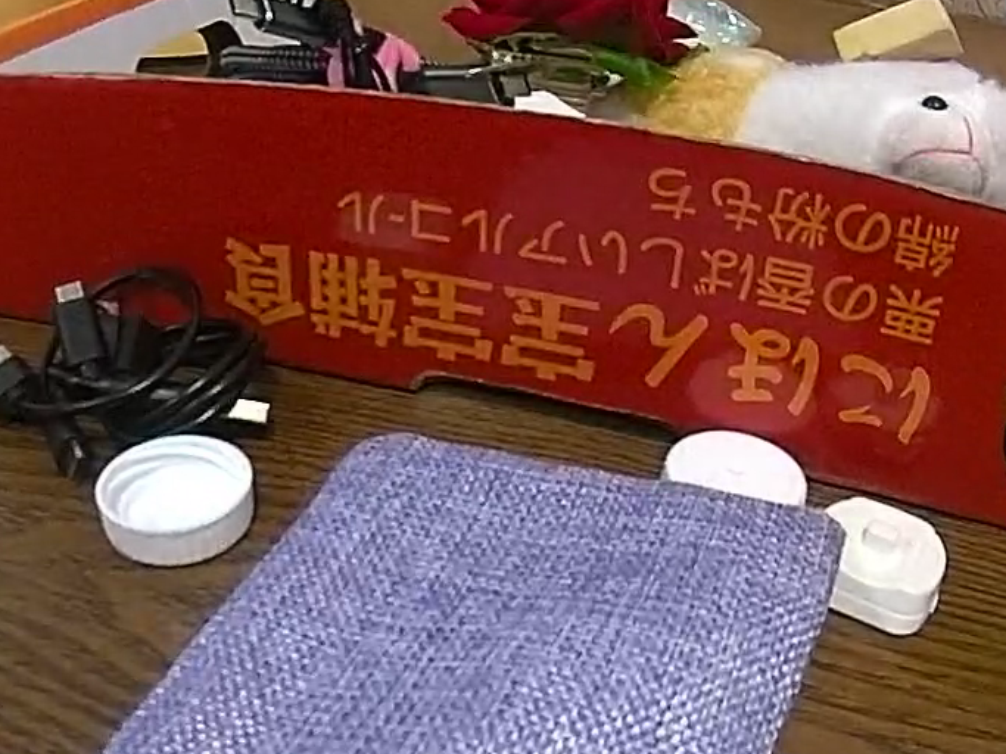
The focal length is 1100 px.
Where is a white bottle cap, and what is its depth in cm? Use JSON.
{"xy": [176, 499], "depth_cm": 20.4}
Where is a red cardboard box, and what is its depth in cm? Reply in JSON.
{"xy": [614, 327], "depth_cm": 21.6}
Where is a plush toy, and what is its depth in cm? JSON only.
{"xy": [909, 128], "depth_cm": 22.2}
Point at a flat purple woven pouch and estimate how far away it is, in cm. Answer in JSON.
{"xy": [467, 681], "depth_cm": 16.9}
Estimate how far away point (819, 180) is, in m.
0.18
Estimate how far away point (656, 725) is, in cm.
15.8
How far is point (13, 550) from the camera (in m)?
0.21
